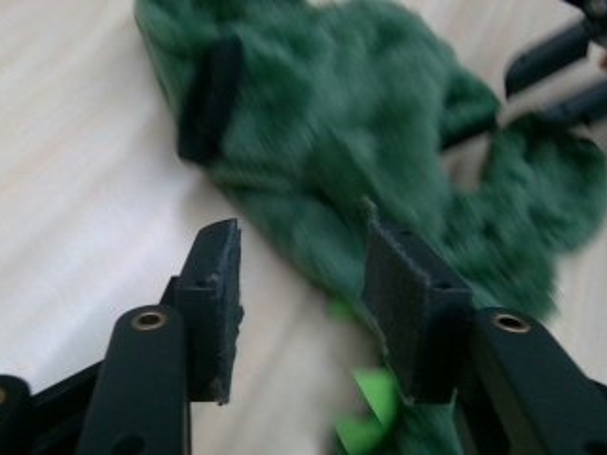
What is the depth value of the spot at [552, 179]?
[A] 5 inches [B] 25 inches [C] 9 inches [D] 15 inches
[C] 9 inches
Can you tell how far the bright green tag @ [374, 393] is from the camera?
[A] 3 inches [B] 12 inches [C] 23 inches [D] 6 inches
[D] 6 inches
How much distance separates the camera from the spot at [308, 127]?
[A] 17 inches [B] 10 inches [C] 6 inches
[C] 6 inches
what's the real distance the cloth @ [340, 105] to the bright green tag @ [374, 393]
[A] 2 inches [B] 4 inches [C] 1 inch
[B] 4 inches
